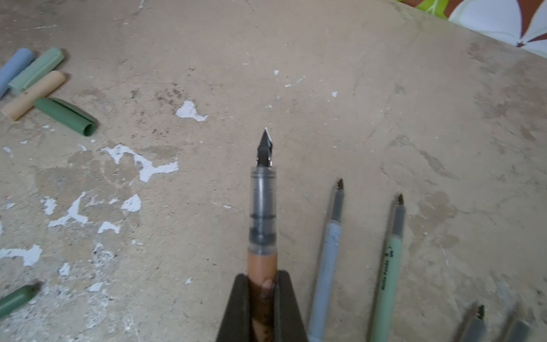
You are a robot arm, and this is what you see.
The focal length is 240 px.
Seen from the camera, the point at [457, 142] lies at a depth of 28 cm.
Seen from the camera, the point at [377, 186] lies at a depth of 24 cm.
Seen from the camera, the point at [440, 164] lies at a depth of 27 cm.
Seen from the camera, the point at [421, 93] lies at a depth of 30 cm.
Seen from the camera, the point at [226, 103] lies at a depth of 25 cm.
